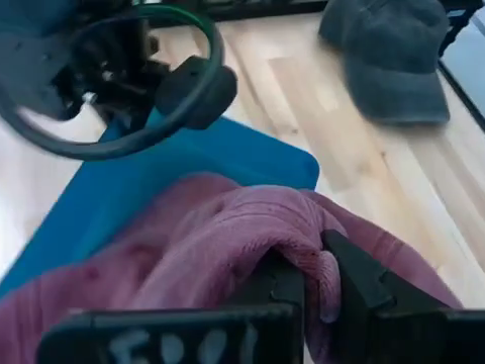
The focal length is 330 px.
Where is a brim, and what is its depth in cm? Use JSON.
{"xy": [399, 97], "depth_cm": 43.1}
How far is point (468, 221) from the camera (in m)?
0.41
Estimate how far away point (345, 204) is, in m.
0.38
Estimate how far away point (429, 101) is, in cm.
44.0
